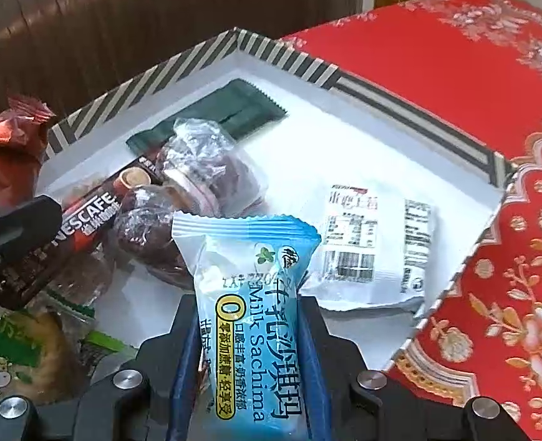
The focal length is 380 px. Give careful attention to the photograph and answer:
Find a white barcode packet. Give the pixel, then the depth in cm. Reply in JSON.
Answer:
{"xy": [377, 240], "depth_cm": 16.5}

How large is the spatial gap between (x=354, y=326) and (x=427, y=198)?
8.7 centimetres

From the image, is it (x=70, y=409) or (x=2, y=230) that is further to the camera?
(x=2, y=230)

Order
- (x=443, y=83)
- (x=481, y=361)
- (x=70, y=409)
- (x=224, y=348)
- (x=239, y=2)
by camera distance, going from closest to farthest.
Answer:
(x=70, y=409), (x=224, y=348), (x=481, y=361), (x=443, y=83), (x=239, y=2)

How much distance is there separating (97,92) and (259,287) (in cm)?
46.3

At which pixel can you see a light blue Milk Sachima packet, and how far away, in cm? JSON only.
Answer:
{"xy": [252, 328], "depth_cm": 10.0}

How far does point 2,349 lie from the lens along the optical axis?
0.425ft

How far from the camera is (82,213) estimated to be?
6.35 inches

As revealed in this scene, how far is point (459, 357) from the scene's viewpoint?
15.2 cm

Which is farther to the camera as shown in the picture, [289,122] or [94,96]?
[94,96]

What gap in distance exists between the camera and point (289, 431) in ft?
0.28

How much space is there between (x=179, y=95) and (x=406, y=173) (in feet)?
0.54

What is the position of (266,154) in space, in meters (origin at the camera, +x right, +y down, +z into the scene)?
(-0.002, -0.040, 0.229)

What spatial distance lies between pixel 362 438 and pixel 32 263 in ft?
0.47

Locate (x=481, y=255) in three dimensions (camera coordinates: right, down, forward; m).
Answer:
(0.113, 0.019, 0.183)

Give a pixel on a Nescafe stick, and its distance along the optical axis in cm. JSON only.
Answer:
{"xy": [83, 228], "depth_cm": 15.8}

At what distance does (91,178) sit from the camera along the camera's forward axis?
22.6 cm

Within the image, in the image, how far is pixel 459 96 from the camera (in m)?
0.27

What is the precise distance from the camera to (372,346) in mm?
156

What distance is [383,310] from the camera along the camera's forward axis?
16.5cm

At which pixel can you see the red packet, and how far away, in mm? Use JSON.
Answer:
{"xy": [5, 159], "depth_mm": 124}

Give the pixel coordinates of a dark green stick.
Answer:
[227,115]
